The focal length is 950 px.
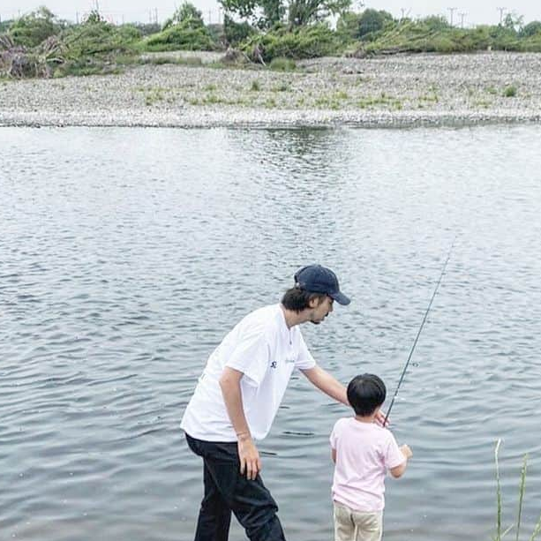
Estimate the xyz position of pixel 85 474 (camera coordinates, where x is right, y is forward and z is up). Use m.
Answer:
(-1.35, 7.03, -1.49)

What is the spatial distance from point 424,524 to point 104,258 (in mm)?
8225

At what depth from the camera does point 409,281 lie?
11957mm

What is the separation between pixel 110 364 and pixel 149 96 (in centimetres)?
2944

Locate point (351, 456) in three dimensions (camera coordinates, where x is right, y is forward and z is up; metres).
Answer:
(0.39, 4.50, -0.89)

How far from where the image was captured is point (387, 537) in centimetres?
604

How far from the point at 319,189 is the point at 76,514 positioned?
1306cm

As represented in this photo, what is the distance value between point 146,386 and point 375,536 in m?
4.47

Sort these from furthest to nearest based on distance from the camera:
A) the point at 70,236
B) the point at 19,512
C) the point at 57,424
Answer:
the point at 70,236 > the point at 57,424 > the point at 19,512

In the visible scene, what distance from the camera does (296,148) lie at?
2515 centimetres

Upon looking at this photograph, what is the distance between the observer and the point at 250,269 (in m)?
12.7

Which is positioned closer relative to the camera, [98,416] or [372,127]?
[98,416]

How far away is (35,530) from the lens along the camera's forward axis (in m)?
6.24

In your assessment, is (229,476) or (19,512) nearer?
(229,476)

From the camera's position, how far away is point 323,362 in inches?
361

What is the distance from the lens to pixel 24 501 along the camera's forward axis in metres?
6.64

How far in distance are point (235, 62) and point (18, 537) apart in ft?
159

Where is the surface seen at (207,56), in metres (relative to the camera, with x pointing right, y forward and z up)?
(-3.62, 55.41, 12.41)

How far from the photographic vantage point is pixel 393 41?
56689mm

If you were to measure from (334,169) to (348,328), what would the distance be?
1165 centimetres

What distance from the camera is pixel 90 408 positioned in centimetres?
823

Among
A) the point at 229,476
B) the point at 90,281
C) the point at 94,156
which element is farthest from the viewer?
the point at 94,156

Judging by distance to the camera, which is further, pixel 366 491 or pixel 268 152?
pixel 268 152
